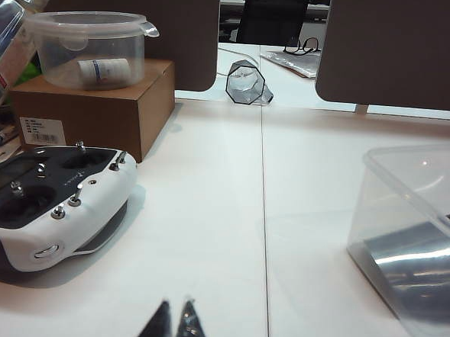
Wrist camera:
Q: Would the gripper have to move left or right to meet the box at pixel (399, 234)?
A: Right.
Q: How far does the hand need to go straight ahead to be even with the box at pixel (399, 234)?
A: Around 16.7 centimeters.
